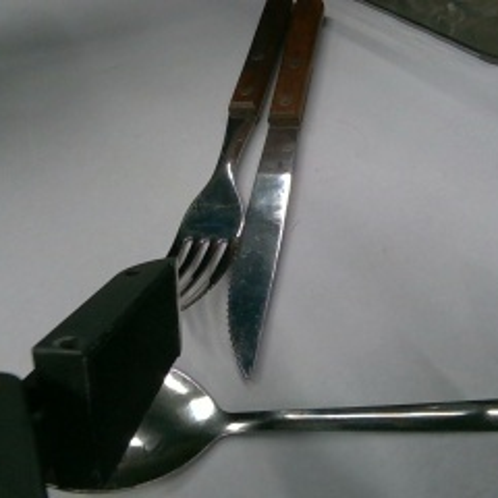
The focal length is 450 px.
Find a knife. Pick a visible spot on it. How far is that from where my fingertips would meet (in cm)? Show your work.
Where the fingertips would meet: at (340, 275), depth ≈ 11.2 cm
Knife: at (254, 264), depth ≈ 14.8 cm
Forward = object depth - fingertip depth = 14.8 - 11.2 = 3.6 cm
Right of the fingertips ≈ -2.5 cm
Down from the fingertips ≈ -0.1 cm
Straight-line distance = √(forward² + right² + down²) = √(3.6² + (-2.5)² + (-0.1)²) = 4.4 cm
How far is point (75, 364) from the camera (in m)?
0.061
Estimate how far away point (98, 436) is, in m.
0.064
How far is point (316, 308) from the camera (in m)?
0.140
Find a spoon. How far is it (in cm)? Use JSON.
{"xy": [183, 424], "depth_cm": 12.1}
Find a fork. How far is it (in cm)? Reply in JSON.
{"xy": [212, 223], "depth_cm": 16.1}
